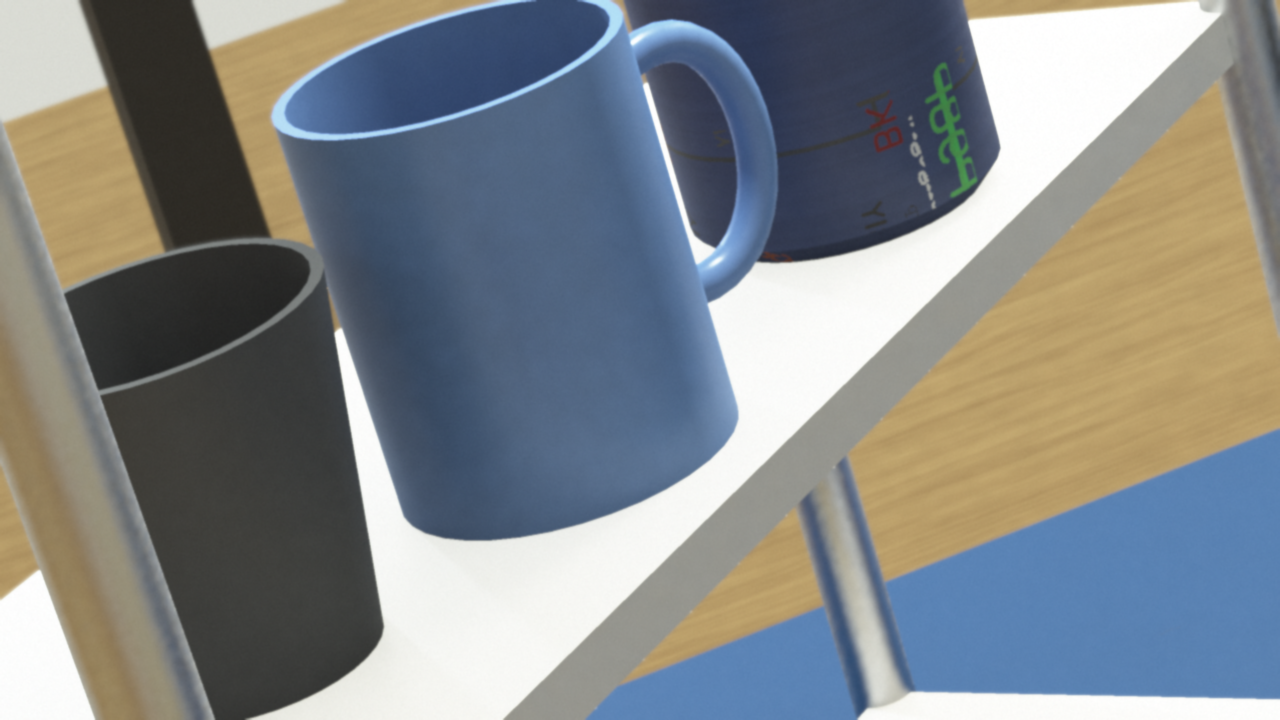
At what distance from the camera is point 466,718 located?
34.53 inches

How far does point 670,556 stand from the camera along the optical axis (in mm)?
925

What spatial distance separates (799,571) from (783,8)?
2.573m

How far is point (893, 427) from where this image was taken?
382.5cm

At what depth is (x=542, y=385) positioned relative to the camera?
3.091 feet

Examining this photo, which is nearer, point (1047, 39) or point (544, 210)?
point (544, 210)

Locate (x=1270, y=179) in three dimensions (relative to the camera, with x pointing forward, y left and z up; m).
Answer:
(1.176, -0.178, 0.051)

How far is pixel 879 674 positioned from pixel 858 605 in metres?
0.025

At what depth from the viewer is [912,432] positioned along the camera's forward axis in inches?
149.70

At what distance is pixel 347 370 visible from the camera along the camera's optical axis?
1091 millimetres

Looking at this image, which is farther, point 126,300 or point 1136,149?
point 1136,149

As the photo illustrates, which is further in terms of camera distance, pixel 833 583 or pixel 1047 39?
pixel 833 583

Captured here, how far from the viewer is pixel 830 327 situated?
3.360 feet

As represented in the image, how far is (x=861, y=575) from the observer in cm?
132.5

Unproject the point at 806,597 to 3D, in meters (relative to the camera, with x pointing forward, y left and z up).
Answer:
(3.542, -0.142, -0.202)

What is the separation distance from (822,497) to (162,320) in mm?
410

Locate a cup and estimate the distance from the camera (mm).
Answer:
(240,461), 880 mm

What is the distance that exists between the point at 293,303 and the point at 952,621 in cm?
57.2
